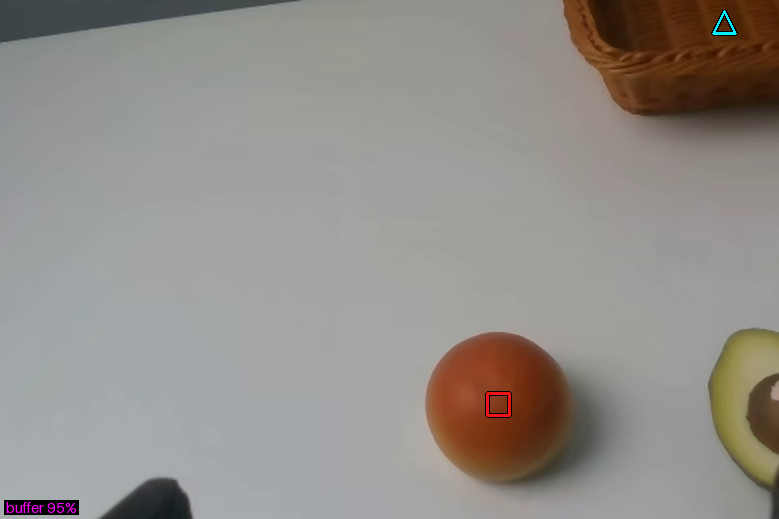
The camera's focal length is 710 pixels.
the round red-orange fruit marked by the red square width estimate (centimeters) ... 6.7
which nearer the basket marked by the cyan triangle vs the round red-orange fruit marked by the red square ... round red-orange fruit
